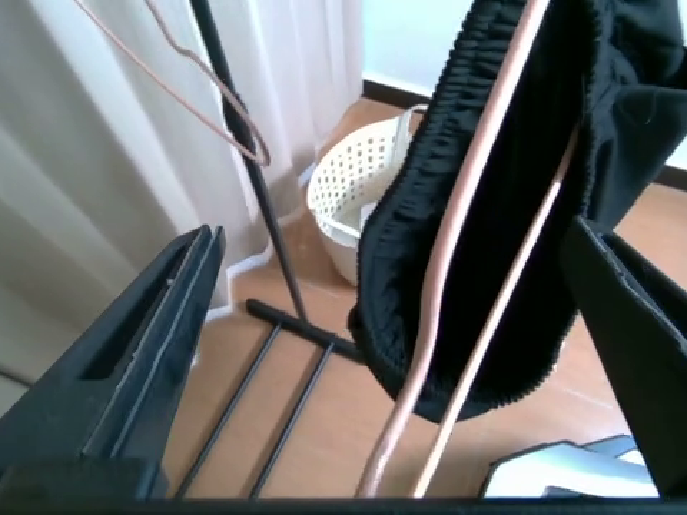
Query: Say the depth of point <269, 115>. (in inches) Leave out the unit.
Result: 49.6
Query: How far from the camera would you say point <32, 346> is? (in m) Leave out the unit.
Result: 0.829
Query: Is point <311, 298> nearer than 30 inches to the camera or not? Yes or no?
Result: No.
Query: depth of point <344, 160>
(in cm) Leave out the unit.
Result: 136.1
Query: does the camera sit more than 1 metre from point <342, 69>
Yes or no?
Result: Yes.
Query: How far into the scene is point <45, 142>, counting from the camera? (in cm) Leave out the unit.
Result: 73.8
